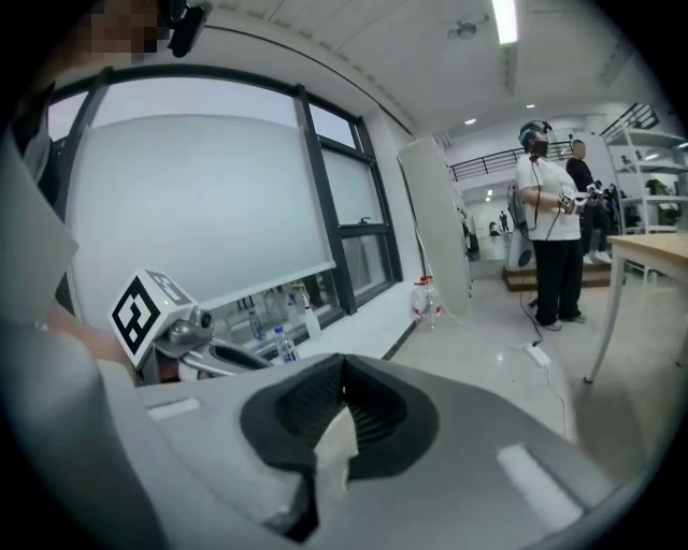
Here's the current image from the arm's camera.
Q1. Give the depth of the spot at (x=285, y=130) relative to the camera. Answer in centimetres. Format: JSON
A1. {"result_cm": 101.7}

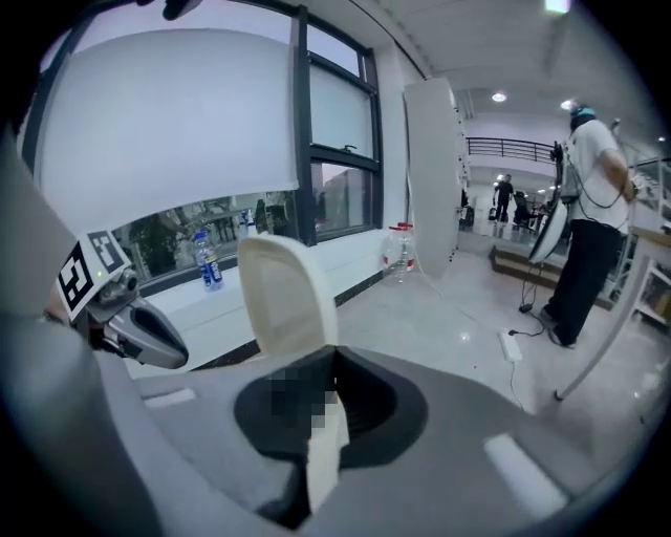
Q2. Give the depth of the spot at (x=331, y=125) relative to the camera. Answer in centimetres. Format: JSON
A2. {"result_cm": 102.8}

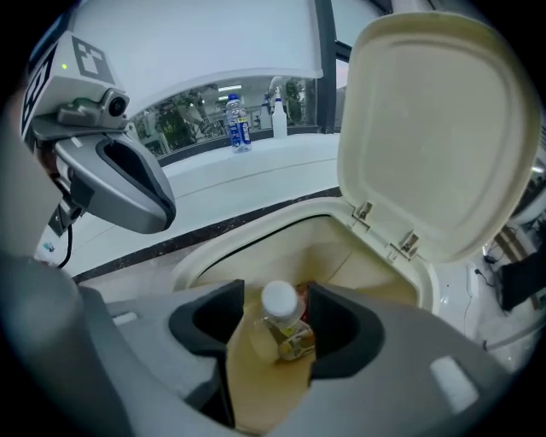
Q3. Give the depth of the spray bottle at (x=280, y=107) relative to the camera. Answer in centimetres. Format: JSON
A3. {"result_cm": 59.3}

